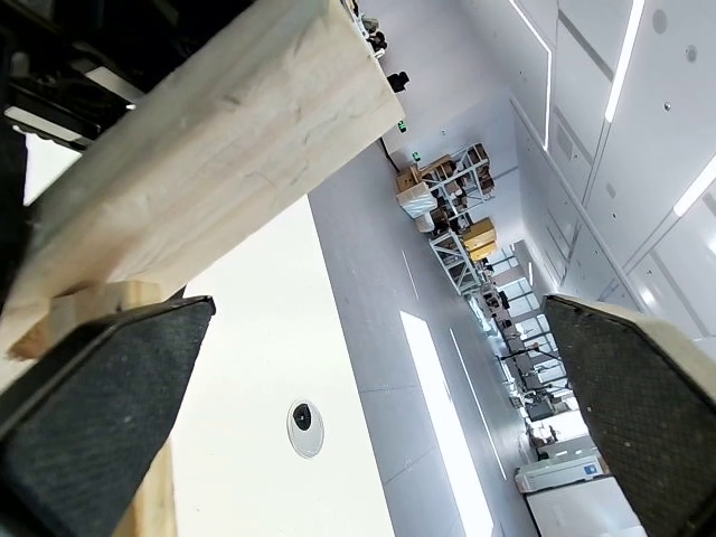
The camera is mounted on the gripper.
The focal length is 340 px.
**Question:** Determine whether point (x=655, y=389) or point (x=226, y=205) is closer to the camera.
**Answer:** Point (x=655, y=389).

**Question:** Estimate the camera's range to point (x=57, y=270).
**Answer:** 8.3 centimeters.

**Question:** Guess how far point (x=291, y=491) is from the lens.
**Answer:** 26.7 centimeters.

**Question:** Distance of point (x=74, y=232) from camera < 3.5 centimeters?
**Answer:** Nope.

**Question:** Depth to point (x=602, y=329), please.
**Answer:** 7.1 centimeters.

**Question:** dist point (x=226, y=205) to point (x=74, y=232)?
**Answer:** 3.6 centimeters.

